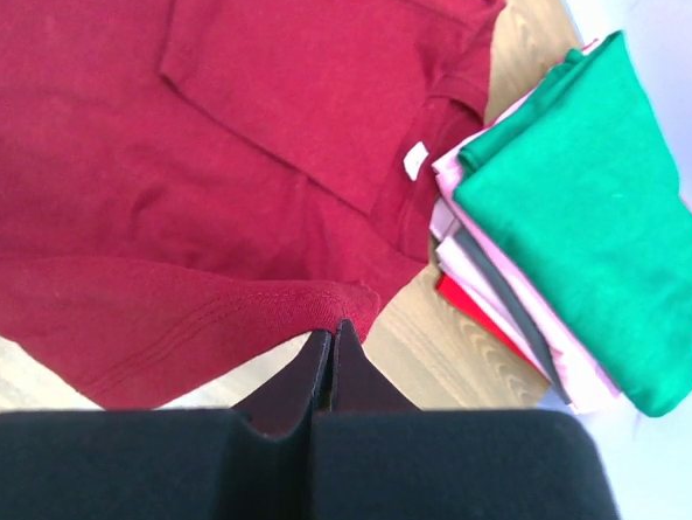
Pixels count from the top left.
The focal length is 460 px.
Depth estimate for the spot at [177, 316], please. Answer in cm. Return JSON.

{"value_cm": 16.9}

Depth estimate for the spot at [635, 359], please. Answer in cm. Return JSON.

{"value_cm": 35.0}

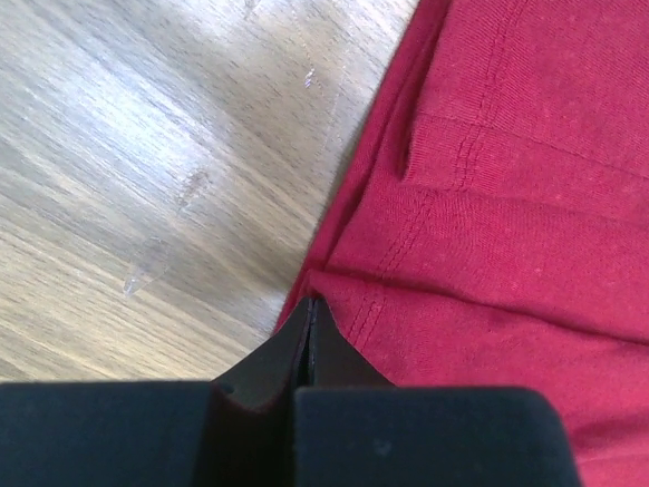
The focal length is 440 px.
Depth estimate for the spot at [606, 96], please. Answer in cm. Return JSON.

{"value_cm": 13.2}

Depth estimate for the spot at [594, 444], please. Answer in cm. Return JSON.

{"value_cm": 19.1}

